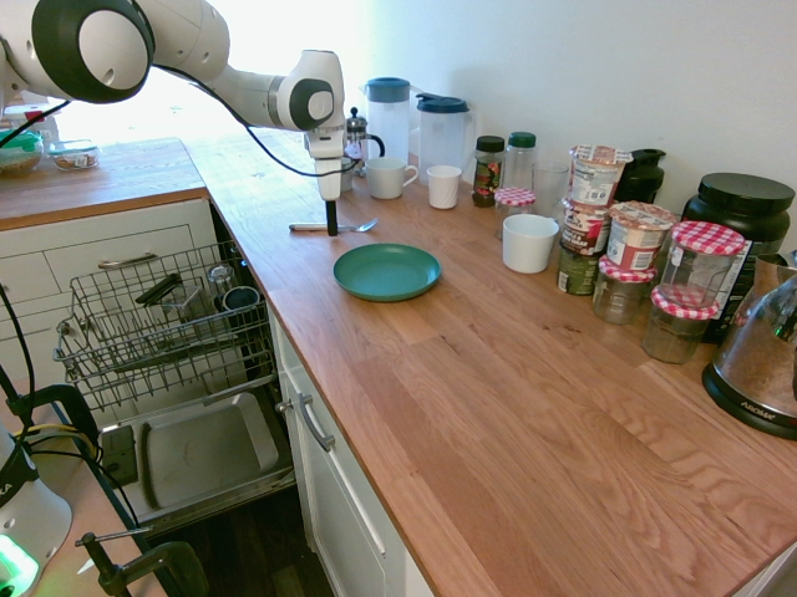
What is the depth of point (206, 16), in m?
0.59
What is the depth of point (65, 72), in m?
0.44
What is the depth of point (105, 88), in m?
0.47
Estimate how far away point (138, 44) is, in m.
0.48
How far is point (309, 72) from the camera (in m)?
0.82
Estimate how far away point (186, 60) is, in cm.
60.3
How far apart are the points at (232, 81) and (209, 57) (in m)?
0.20
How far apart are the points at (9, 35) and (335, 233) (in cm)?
62.1
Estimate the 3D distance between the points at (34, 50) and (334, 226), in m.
0.60
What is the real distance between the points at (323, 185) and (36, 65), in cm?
49.4
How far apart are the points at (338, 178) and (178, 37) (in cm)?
37.2
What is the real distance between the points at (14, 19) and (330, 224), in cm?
60.4
